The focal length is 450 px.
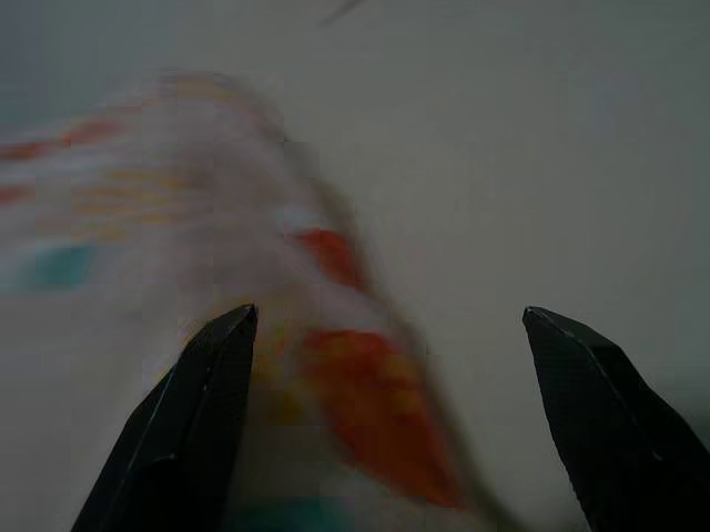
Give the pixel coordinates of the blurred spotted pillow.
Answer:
(334,378)

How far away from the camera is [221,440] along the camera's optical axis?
0.267 ft

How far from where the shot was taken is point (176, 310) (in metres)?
0.133

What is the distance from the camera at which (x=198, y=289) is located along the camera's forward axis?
5.56 inches

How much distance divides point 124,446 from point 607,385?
8.1 centimetres

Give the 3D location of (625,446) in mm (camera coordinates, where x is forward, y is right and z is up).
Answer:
(73, 44, -30)

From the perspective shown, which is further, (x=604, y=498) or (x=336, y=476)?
(x=336, y=476)

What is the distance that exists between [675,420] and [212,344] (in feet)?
0.263

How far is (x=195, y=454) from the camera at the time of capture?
0.230 feet

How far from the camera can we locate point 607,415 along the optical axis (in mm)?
77

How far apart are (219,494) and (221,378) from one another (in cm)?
2.0

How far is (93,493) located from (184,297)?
7.7 centimetres

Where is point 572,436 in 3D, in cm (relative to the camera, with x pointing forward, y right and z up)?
(8.7, 4.2, -3.4)

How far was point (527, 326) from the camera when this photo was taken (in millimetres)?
110

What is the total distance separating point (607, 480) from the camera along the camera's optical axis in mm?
77

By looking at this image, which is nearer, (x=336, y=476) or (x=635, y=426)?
(x=635, y=426)

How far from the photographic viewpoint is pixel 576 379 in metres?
0.087
